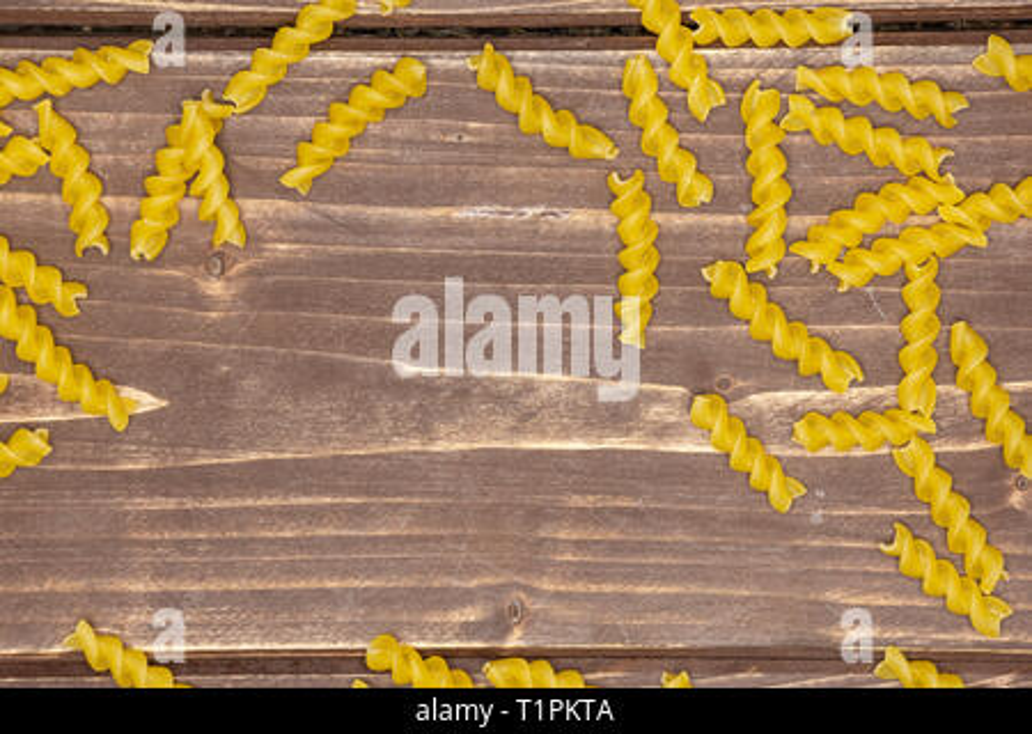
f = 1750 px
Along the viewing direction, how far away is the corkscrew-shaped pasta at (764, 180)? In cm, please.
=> 38.4 centimetres
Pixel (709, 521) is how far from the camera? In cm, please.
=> 38.5 centimetres
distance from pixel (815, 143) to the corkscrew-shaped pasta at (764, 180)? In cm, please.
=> 1.7 centimetres
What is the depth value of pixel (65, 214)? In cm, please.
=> 39.1 centimetres
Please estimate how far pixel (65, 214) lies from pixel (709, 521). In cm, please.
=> 15.9 centimetres
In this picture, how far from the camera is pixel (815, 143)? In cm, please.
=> 39.1 centimetres
